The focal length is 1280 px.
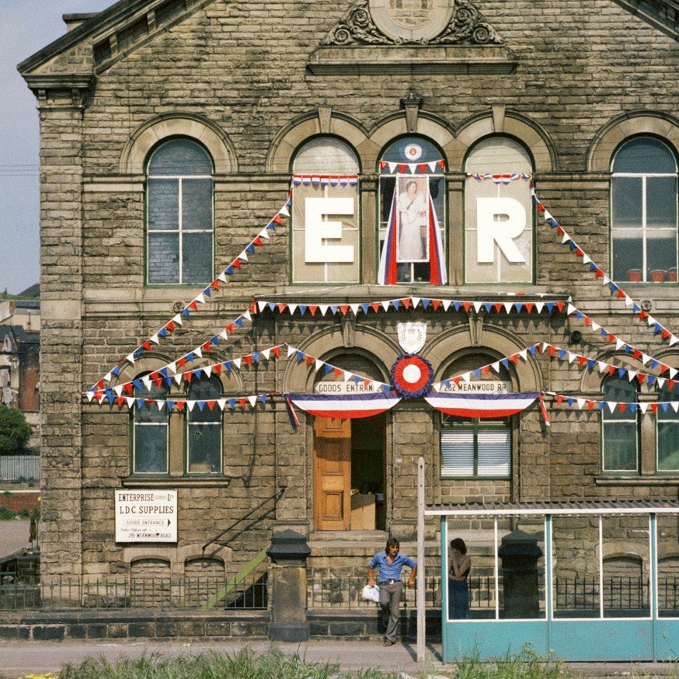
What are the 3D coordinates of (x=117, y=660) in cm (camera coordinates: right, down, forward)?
(-315, 457, 1836)

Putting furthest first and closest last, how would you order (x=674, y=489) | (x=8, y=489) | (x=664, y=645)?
(x=8, y=489) → (x=674, y=489) → (x=664, y=645)

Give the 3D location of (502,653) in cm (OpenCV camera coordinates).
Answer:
(233, 450, 1821)

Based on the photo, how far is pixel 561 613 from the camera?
18.6 metres

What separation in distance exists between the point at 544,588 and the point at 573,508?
148 centimetres

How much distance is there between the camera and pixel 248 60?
24.7 m

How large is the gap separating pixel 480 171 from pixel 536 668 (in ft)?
39.2

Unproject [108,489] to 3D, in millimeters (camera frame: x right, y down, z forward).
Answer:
(-4340, 2817, 24368)

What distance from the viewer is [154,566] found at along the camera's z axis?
957 inches

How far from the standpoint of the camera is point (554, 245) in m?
24.3

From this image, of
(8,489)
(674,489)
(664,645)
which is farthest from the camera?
(8,489)

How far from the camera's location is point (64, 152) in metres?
24.6

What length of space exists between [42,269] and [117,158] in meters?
2.55

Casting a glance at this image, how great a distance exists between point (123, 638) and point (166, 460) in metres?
4.26

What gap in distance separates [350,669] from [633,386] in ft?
30.2

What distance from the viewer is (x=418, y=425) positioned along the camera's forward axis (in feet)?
79.4

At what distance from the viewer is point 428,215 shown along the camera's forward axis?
2445 centimetres

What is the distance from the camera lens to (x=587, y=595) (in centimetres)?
2022

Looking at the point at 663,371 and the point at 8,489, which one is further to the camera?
the point at 8,489

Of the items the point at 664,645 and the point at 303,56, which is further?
the point at 303,56

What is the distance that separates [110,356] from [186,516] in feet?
10.9

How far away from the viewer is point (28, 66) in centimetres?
2444

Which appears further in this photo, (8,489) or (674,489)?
(8,489)
